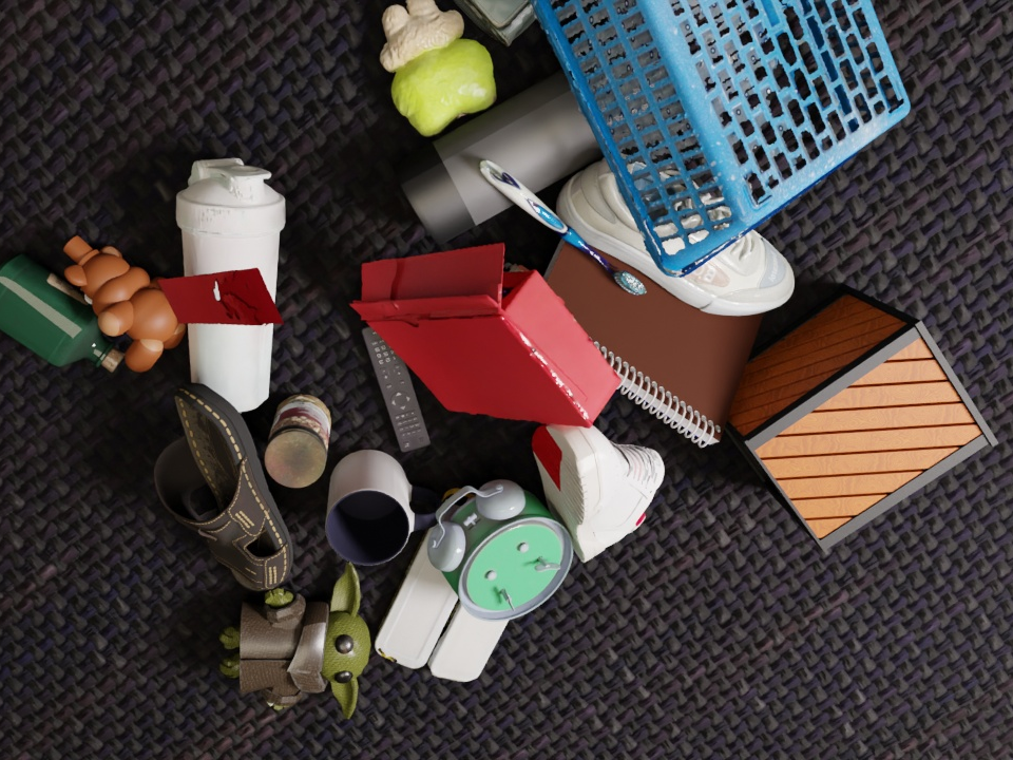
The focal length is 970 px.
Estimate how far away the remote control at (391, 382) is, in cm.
94.5
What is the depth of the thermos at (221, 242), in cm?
87.4
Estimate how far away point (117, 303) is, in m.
0.849
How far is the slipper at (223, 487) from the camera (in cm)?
89.9
